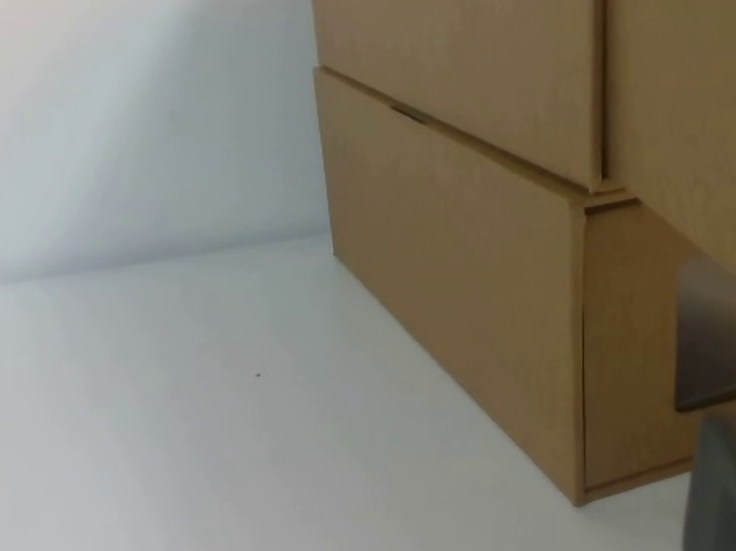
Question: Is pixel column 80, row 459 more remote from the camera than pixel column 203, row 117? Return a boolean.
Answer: False

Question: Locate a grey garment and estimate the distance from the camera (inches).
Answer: No grey garment visible.

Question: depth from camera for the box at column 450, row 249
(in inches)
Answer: 18.3

